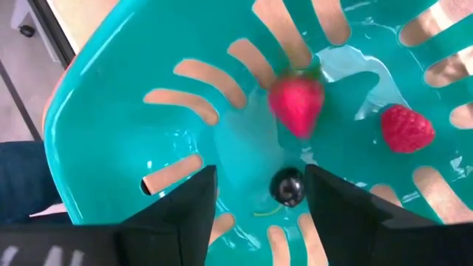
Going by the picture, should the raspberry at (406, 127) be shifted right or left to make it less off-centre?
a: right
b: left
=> b
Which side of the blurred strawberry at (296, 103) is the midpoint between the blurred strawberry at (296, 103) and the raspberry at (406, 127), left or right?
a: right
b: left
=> a
